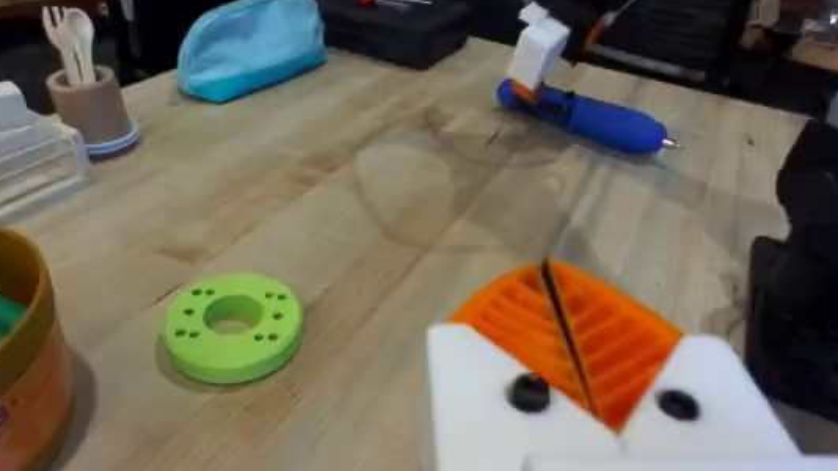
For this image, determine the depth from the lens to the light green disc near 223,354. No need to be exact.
35 cm.
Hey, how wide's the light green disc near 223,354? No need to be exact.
8 cm.
